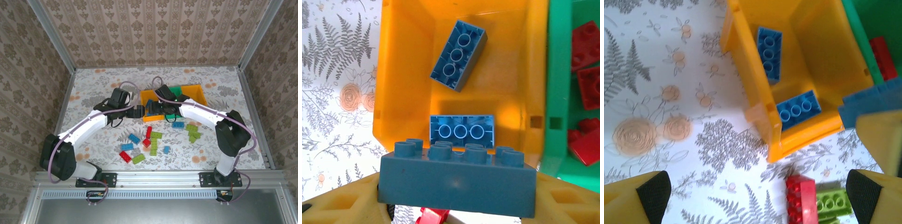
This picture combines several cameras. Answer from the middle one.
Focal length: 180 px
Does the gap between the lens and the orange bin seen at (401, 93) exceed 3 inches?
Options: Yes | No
Yes
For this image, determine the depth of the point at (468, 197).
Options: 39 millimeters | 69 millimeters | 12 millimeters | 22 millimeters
69 millimeters
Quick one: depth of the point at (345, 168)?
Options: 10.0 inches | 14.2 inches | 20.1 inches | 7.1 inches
10.0 inches
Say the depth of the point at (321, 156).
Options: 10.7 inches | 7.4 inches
10.7 inches
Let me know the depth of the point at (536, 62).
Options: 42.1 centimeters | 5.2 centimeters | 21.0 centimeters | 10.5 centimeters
10.5 centimeters
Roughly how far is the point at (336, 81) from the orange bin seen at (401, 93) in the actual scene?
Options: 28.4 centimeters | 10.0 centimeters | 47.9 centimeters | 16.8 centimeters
16.8 centimeters
